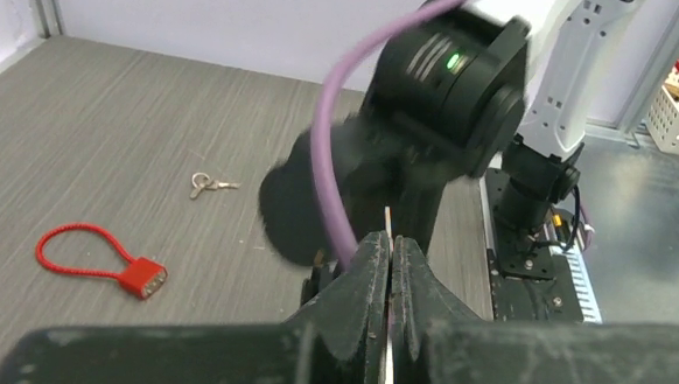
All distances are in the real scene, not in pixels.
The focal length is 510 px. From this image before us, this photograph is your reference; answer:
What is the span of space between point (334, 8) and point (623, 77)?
0.51 meters

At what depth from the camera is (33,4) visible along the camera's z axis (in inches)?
34.12

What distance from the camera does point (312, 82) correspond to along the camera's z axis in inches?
34.33

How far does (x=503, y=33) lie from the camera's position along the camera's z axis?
26.2 cm

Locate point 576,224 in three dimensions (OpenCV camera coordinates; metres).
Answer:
(0.310, 0.043, 0.627)

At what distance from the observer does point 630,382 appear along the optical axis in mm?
30

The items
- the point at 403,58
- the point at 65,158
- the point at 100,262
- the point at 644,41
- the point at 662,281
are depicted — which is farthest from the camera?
the point at 644,41

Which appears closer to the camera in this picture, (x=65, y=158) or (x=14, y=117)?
(x=65, y=158)

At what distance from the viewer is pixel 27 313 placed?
50.1 centimetres

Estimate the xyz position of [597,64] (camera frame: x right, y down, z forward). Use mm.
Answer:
(246, -121, 451)

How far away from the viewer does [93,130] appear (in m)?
0.71

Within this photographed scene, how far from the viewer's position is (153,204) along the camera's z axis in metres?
0.62

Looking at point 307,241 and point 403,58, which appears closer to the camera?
point 307,241

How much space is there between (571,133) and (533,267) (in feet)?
0.58

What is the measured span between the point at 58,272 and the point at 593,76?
1.845ft

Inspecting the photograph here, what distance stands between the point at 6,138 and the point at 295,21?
43.5 centimetres

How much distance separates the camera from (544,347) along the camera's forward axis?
0.03 metres

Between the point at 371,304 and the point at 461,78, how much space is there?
191 mm

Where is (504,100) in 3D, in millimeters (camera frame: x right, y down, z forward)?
(87, -48, 257)

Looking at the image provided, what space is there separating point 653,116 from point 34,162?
975 millimetres

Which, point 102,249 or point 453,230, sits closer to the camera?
point 102,249

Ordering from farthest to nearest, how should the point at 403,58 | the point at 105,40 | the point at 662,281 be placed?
1. the point at 105,40
2. the point at 662,281
3. the point at 403,58

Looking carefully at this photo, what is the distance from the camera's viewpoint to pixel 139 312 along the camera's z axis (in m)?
0.51
